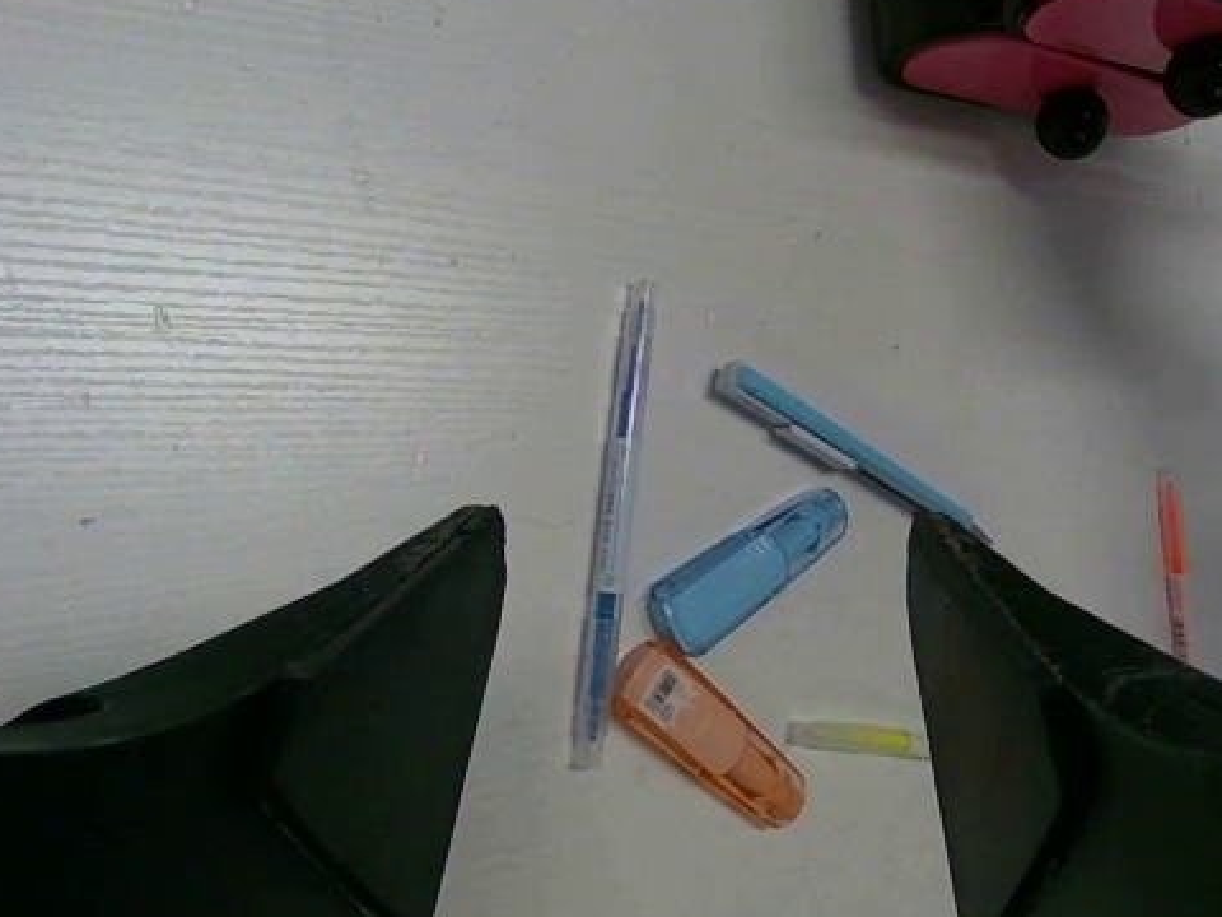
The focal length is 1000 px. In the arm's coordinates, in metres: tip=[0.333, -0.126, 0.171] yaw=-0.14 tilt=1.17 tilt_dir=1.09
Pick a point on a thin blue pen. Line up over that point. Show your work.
Thin blue pen: at (599, 645)
Where the gripper would land: (367, 555)
Offset right in the image ~ 0.071 m
Offset up in the image ~ -0.026 m
Image right, in the arm's axes = (cos(yaw), sin(yaw)) = (cos(-0.14), sin(-0.14)) = (0.990, -0.140)
Image up, in the arm's axes = (-sin(yaw), cos(yaw)) = (0.140, 0.990)
Move = offset right * image right + offset up * image up = 0.071 * (0.990, -0.140) + (-0.026) * (0.140, 0.990) = (0.067, -0.036) m
New position = tip + move = (0.333, -0.126) + (0.067, -0.036) = (0.400, -0.162) m
Distance to move = sqrt(0.067**2 + (-0.036)**2) = 0.076 m
Lined up to begin with (within 0.02 m)? 0.076 >= 0.02, so no
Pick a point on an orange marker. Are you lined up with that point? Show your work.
Orange marker: at (668, 701)
Where the gripper would land: (367, 555)
Offset right in the image ~ 0.092 m
Offset up in the image ~ -0.045 m
Image right, in the arm's axes = (cos(yaw), sin(yaw)) = (cos(-0.14), sin(-0.14)) = (0.990, -0.140)
Image up, in the arm's axes = (-sin(yaw), cos(yaw)) = (0.140, 0.990)
Move = offset right * image right + offset up * image up = 0.092 * (0.990, -0.140) + (-0.045) * (0.140, 0.990) = (0.085, -0.057) m
New position = tip + move = (0.333, -0.126) + (0.085, -0.057) = (0.418, -0.183) m
Distance to move = sqrt(0.085**2 + (-0.057)**2) = 0.102 m
Lined up (within 0.02 m)? 0.102 >= 0.02, so no
